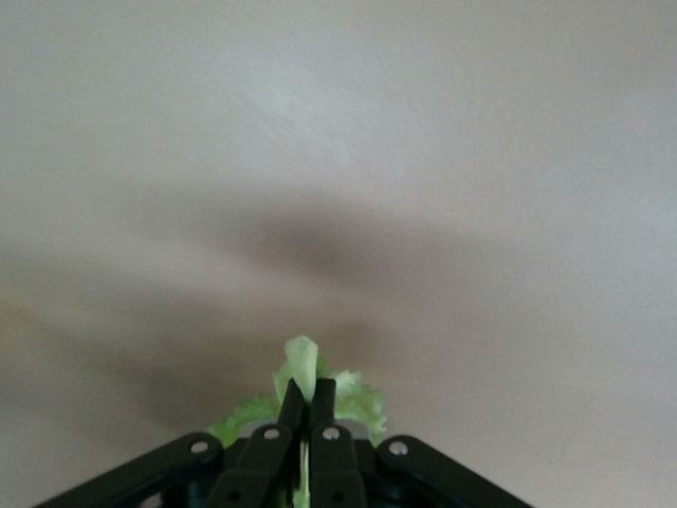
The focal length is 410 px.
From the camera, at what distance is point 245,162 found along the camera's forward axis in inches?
9.18

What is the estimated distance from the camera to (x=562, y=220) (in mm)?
249

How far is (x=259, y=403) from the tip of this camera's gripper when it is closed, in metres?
0.026

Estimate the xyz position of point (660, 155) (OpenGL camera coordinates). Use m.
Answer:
(0.192, 0.060, -0.243)

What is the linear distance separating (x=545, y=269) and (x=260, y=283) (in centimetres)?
17.6

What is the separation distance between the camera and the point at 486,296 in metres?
0.256

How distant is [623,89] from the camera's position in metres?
0.235

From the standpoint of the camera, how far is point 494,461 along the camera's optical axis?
0.281m

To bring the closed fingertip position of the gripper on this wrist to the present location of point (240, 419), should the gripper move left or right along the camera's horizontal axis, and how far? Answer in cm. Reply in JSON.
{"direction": "left", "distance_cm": 3.2}

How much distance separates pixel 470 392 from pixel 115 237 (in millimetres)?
241

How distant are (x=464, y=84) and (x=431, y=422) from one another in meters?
0.213

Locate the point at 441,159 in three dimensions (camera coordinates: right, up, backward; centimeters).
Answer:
(5.9, 5.6, -23.8)

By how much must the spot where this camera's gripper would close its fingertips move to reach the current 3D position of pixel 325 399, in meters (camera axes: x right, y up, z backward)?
(0.005, 0.010, 0.023)

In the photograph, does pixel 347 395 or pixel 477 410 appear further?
pixel 477 410

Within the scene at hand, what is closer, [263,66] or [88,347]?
[263,66]

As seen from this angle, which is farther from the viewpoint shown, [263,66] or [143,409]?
[143,409]

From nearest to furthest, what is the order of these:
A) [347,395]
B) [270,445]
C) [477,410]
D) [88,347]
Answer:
[270,445] < [347,395] < [88,347] < [477,410]

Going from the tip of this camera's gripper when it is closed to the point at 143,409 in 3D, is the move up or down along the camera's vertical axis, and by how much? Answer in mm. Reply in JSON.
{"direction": "down", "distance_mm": 39}

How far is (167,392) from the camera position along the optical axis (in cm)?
25.9

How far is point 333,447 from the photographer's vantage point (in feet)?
0.365

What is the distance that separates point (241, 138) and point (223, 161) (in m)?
0.017

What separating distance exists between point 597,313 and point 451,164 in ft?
0.452

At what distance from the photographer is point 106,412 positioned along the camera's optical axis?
10.26 inches

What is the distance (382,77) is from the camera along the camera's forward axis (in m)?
0.228

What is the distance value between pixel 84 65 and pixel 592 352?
351 mm

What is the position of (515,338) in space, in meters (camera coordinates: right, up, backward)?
(0.113, -0.053, -0.263)

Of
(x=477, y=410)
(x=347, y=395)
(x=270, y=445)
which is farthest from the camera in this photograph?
(x=477, y=410)
